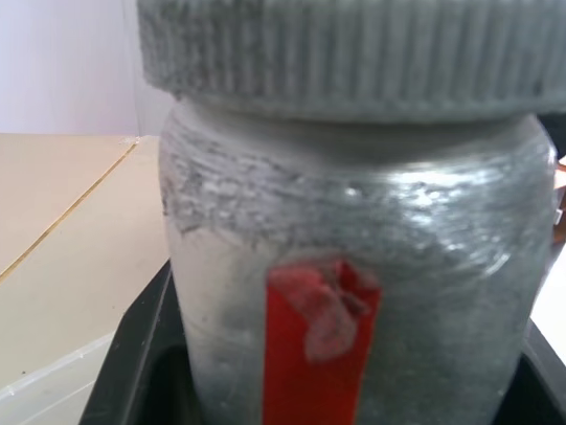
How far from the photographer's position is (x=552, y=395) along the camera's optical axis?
0.060 meters

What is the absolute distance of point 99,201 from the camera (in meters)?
0.465

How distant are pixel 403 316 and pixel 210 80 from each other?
42 mm

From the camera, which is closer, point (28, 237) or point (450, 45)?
point (450, 45)

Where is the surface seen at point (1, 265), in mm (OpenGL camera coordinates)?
(-250, -47, -353)

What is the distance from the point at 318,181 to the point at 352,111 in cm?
1.0

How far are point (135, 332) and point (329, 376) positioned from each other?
3.1 cm

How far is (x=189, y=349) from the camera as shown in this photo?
0.063 metres

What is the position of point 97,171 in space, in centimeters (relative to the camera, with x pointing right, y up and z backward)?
(-24.9, 5.6, -54.2)

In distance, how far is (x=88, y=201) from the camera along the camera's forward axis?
0.464 metres

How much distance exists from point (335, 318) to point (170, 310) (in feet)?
0.094

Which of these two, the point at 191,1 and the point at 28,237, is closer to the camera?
the point at 191,1

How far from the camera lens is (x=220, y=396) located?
0.062m

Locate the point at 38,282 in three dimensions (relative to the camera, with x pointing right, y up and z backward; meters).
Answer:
(-0.204, -0.058, -0.334)

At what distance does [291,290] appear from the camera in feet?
0.183

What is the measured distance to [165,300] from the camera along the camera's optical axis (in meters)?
0.070

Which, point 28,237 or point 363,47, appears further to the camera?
point 28,237

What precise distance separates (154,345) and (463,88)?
5.6cm

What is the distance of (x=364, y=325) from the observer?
0.185 feet

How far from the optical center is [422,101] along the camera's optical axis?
49mm

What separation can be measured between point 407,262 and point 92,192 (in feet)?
1.633
